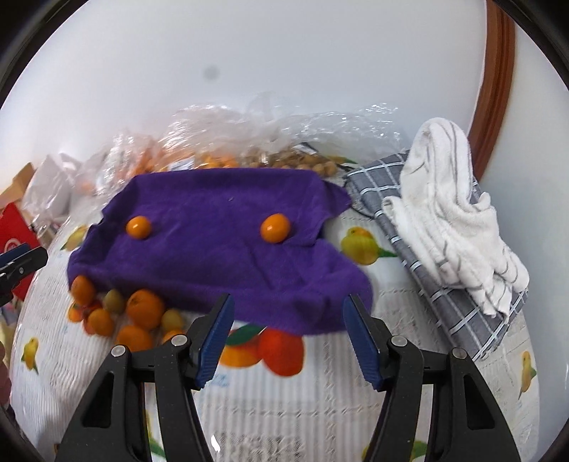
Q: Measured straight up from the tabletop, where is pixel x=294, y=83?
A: It's 15.1 centimeters up.
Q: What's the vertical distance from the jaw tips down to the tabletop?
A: The tips are 8.3 centimeters up.
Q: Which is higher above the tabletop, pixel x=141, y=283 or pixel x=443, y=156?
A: Pixel x=443, y=156 is higher.
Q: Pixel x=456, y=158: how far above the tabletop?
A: Its height is 12.8 centimeters.
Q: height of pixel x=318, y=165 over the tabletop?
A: Its height is 2.4 centimeters.
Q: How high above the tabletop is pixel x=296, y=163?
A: It's 2.8 centimeters up.
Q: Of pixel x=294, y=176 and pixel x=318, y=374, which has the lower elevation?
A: Pixel x=318, y=374 is lower.
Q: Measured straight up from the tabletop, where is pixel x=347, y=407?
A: Its height is 0.0 centimeters.
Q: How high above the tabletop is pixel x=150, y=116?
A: It's 11.8 centimeters up.
